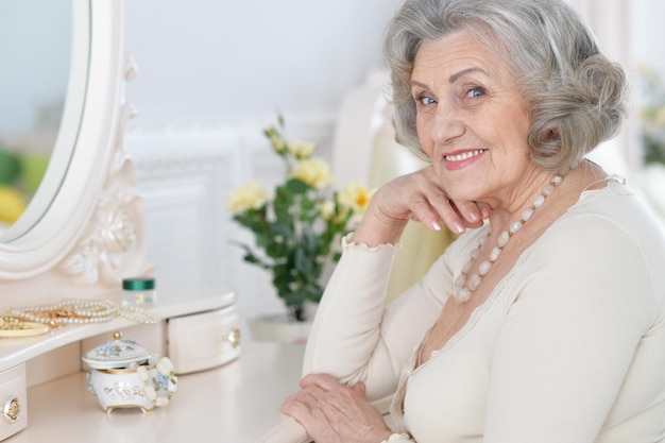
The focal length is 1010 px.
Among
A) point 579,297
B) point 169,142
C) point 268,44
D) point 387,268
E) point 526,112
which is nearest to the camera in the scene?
point 579,297

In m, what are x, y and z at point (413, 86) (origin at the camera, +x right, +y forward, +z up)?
(0.12, 1.49, 0.20)

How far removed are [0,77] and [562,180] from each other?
2.72 feet

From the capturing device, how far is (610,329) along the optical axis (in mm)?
1157

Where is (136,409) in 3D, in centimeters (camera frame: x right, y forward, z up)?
(-29, 149, -28)

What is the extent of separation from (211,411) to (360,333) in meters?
0.29

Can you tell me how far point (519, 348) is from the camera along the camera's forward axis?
118 cm

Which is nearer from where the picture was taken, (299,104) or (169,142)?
(169,142)

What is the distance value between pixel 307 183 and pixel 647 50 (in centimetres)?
307

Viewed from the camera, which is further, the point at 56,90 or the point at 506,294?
the point at 56,90

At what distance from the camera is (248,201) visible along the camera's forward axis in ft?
8.25

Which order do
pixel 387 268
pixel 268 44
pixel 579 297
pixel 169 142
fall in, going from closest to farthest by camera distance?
pixel 579 297, pixel 387 268, pixel 169 142, pixel 268 44

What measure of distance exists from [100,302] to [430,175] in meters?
0.56

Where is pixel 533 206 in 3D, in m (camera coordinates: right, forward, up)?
(0.29, 1.45, 0.02)

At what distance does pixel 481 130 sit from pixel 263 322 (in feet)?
4.62

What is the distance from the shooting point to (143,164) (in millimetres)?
2426

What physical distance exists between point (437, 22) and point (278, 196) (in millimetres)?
1244

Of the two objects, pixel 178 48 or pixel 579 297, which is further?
pixel 178 48

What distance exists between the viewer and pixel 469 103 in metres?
1.40

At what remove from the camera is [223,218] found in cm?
288

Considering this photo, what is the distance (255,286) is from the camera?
310 cm

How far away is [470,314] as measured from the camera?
1.46m

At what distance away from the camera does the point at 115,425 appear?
142cm
